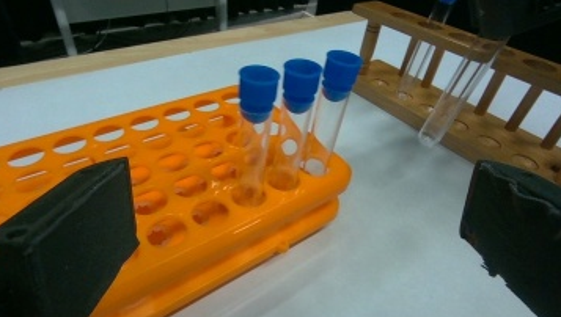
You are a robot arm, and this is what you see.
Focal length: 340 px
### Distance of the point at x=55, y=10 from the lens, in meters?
About 1.355 m.

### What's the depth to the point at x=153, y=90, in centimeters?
About 34.1 cm.

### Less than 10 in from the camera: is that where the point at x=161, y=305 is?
Yes.

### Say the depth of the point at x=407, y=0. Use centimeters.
About 120.5 cm.

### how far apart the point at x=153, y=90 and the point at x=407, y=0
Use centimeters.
About 114.2 cm.

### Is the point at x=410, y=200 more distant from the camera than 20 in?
No.

